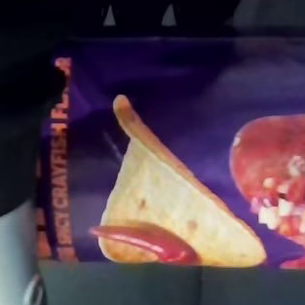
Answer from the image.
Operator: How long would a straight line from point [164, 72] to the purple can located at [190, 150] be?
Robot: About 0.020 m.
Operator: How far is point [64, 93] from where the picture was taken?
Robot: About 0.067 m.
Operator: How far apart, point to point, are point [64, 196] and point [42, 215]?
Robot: About 0.008 m.
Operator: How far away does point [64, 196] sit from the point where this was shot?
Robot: About 0.073 m.
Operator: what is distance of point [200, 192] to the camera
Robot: About 0.079 m.
